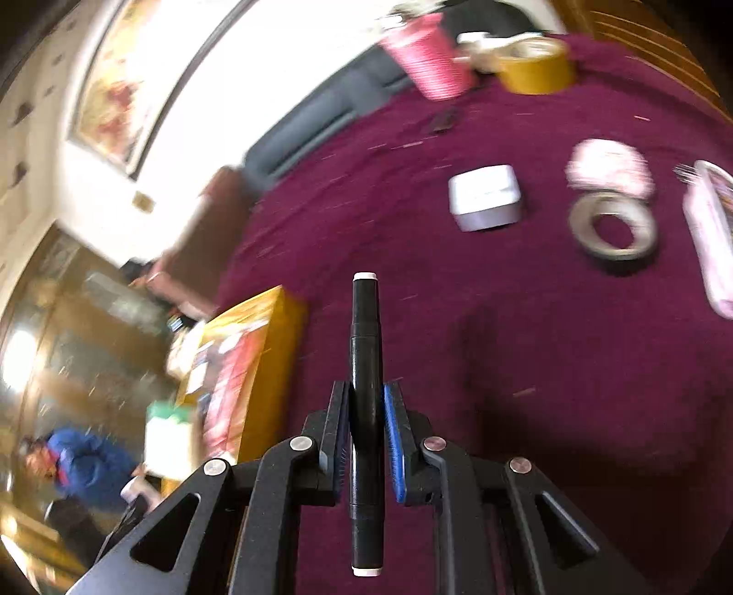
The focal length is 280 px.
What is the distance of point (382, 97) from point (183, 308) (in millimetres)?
1571

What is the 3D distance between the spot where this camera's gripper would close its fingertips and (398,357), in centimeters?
7.8

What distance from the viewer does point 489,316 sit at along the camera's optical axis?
0.17 metres

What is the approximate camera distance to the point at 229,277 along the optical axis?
57.4 cm

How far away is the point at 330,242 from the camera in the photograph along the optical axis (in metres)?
0.34

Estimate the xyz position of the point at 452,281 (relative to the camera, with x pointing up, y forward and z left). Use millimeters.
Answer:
(26, 199, -67)

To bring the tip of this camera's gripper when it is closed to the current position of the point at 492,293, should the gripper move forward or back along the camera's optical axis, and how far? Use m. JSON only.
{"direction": "forward", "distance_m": 0.044}

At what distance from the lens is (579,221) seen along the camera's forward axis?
12.8 cm

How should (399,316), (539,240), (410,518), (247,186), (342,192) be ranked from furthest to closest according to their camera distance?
1. (247,186)
2. (342,192)
3. (399,316)
4. (539,240)
5. (410,518)

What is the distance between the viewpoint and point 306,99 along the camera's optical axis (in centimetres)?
113.7

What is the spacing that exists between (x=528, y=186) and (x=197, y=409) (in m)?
0.45

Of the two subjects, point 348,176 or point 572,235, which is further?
point 348,176

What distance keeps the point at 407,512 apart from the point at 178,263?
4.861ft

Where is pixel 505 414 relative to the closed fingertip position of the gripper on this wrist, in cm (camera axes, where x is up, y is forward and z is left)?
(-1.8, 0.6, -7.9)

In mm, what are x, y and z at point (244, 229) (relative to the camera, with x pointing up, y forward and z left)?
(542, 1588, 730)

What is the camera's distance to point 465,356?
0.551ft

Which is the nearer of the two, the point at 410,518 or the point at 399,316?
the point at 410,518

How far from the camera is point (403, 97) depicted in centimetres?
43.7

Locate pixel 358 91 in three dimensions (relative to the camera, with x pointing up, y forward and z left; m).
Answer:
(1.071, 1.029, 0.013)

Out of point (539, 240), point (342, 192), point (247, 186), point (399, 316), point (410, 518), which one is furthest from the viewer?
point (247, 186)

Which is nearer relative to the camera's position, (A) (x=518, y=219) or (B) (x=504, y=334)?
(B) (x=504, y=334)

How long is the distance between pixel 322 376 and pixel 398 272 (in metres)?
0.11

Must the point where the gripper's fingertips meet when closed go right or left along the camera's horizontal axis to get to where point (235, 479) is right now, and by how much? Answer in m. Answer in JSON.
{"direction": "left", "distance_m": 0.036}

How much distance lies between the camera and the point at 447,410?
15.9 cm

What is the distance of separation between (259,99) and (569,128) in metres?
1.75

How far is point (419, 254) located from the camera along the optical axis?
0.23 m

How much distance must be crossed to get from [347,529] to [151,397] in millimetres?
3279
